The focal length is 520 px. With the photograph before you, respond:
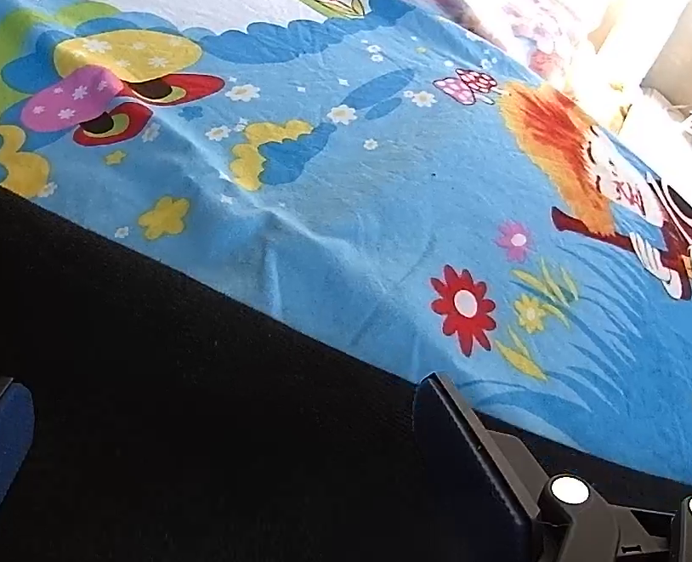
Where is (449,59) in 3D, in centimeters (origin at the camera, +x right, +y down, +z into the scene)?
(8.0, -15.5, 34.7)

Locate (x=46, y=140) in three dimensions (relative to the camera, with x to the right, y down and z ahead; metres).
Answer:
(-0.128, -0.061, 0.193)

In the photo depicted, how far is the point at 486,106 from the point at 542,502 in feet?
0.913

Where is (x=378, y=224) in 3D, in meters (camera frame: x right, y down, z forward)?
(0.014, -0.023, 0.213)

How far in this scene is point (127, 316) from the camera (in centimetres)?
13.5

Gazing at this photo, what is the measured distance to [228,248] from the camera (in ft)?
0.604

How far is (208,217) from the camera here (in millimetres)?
191

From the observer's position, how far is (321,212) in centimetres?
21.0

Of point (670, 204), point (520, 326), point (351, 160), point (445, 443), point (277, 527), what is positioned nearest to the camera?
point (445, 443)

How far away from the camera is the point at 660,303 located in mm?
255

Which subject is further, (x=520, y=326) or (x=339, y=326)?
(x=520, y=326)

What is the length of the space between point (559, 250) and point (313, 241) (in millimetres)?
130

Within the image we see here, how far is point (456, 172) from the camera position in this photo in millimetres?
253

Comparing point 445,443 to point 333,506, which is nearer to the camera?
point 445,443

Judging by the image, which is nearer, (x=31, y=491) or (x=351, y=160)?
(x=31, y=491)

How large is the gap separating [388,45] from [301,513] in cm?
31.0

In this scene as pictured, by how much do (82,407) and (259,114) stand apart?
0.173 metres

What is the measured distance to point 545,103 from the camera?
1.127ft

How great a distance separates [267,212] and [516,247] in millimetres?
116

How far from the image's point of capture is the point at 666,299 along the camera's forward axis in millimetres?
259

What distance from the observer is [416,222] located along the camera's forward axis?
0.222 m

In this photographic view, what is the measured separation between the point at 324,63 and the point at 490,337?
194mm

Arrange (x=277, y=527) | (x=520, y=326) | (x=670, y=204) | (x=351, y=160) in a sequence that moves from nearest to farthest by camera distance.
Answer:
1. (x=277, y=527)
2. (x=520, y=326)
3. (x=351, y=160)
4. (x=670, y=204)
